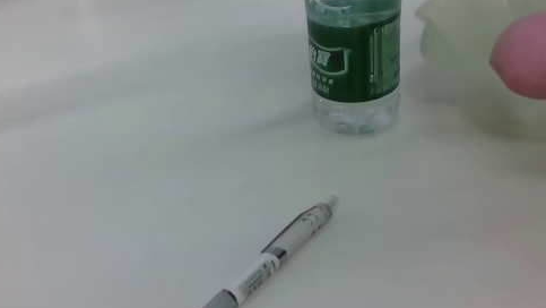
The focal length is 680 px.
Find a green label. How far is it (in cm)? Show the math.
Pixel: (355, 59)
Endpoints: (311, 63), (400, 56)
Apparent span = sqrt((400 - 311)^2 + (63 - 56)^2) = 89 px
Actual span ≈ 5.7 cm
Depth = focal length * actual span / apparent span = 680 * 5.7 / 89 = 43.6 cm
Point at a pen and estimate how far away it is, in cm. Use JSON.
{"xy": [297, 233], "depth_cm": 38.9}
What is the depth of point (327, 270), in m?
0.369
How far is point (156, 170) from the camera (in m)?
0.467
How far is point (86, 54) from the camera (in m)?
0.636
